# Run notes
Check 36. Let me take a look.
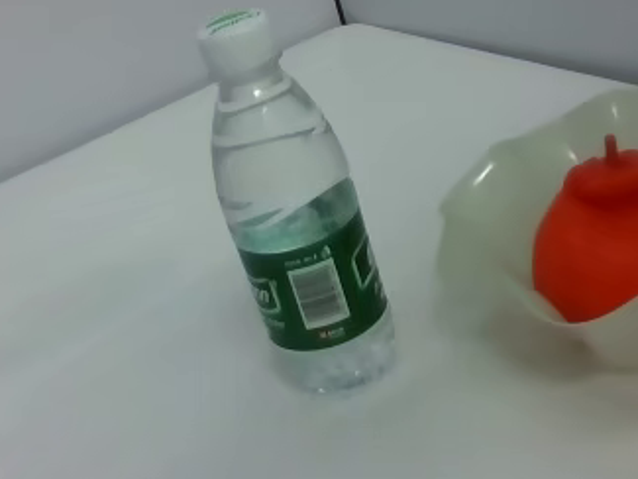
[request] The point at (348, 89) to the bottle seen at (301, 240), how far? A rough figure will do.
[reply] About 41 cm apart.
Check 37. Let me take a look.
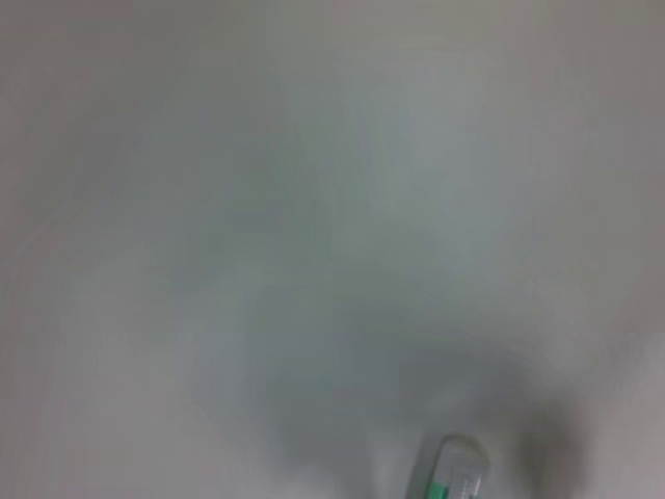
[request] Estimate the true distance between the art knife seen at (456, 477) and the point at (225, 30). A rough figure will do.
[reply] That's roughly 16 cm.
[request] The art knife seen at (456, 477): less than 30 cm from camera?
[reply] yep
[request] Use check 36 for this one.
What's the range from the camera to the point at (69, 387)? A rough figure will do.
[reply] About 63 cm.
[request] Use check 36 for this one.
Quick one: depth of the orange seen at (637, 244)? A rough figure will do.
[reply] About 51 cm.
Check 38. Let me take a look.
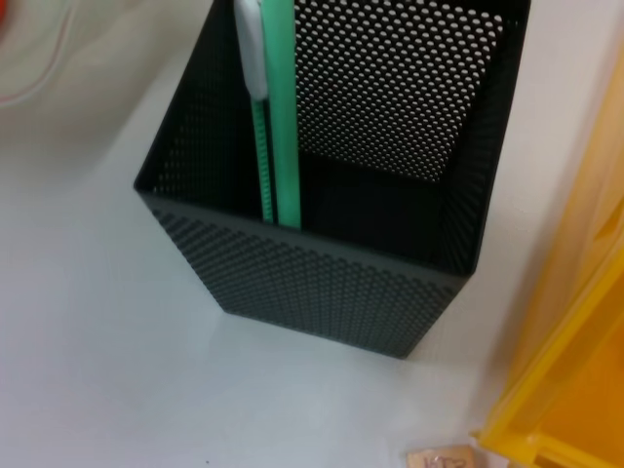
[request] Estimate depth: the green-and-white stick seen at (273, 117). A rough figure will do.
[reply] The camera is 16 cm from the green-and-white stick seen at (273, 117).
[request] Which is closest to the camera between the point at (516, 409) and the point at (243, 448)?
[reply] I'd say the point at (516, 409).
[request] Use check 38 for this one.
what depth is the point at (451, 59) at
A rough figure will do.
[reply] Looks like 16 cm.
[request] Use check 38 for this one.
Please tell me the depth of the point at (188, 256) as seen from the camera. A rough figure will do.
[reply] 16 cm from the camera.
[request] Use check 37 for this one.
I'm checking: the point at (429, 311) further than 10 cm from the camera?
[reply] yep
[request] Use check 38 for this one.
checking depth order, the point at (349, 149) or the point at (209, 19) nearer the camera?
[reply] The point at (209, 19), it seems.
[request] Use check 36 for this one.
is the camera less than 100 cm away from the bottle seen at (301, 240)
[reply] yep
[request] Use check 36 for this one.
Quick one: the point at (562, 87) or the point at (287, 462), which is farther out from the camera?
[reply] The point at (562, 87) is the farther one.
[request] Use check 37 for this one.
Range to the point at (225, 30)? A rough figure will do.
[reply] The camera is 21 cm from the point at (225, 30).
